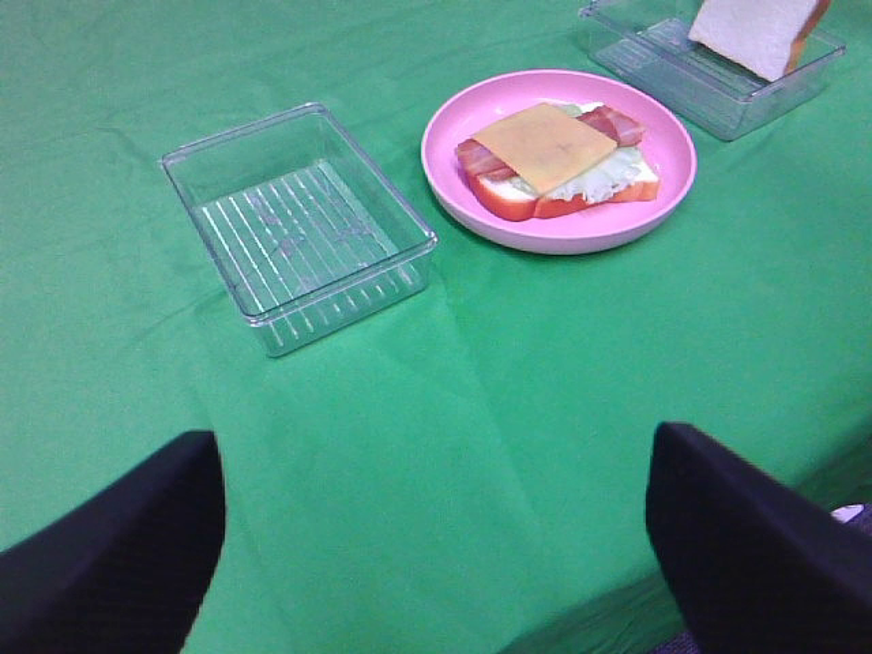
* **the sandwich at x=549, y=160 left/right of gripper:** right
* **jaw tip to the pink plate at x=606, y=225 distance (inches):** 16.3
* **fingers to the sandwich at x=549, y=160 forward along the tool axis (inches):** 16.3
